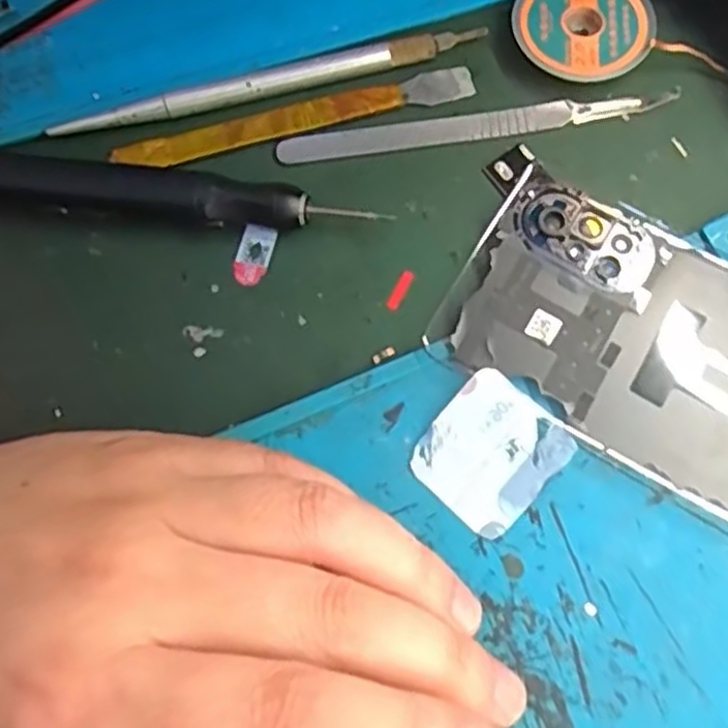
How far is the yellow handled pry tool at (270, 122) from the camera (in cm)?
24.2
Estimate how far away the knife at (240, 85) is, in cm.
24.1
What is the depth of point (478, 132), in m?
0.239
